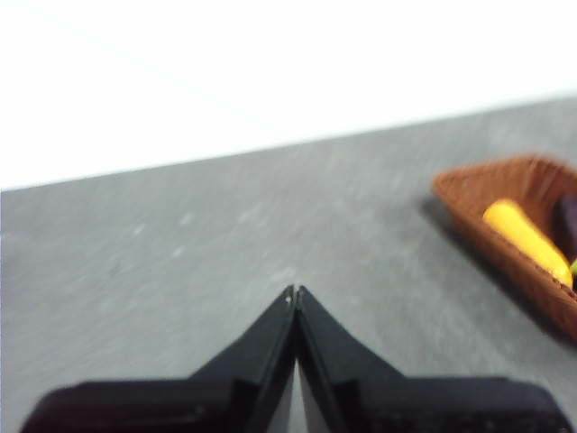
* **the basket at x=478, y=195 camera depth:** 0.551 m
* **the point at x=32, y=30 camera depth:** 0.568 m
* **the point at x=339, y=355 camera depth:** 0.086 m
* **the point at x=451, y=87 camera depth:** 0.843 m
